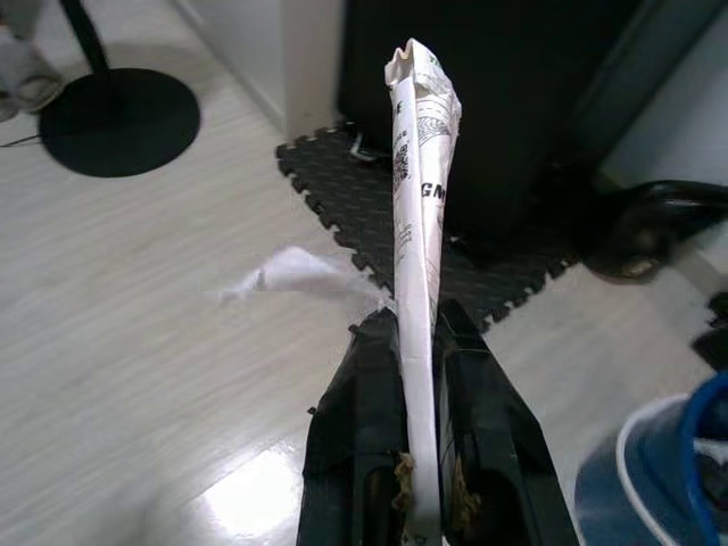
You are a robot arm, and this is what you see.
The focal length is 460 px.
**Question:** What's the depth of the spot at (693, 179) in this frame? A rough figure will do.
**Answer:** 86 centimetres.

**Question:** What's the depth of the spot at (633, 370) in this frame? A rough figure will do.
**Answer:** 83 centimetres.

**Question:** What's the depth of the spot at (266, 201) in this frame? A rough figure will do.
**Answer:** 94 centimetres.

